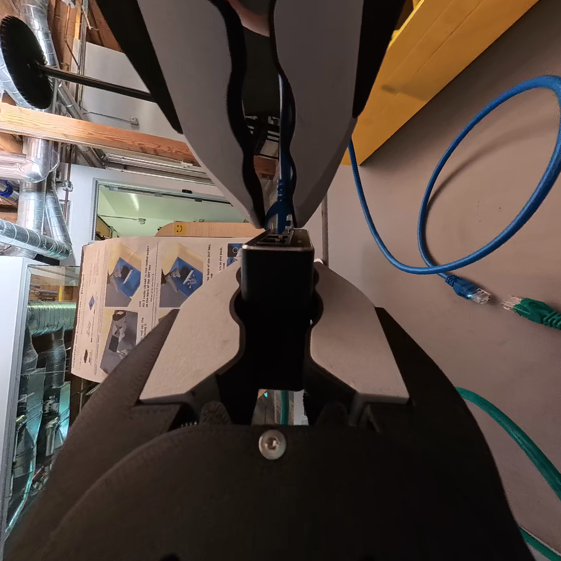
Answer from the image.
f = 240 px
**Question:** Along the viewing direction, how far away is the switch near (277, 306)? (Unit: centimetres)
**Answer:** Approx. 9.1 centimetres.

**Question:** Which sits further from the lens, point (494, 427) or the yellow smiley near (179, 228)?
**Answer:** The yellow smiley near (179, 228).

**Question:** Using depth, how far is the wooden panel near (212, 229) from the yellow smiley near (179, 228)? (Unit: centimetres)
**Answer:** Approx. 6.5 centimetres.

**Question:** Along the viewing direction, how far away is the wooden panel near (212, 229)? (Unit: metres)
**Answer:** Approx. 0.468 metres.

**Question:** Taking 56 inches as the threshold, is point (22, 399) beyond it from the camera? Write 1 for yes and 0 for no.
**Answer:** 1

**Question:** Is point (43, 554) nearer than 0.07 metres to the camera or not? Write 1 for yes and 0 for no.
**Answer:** 1

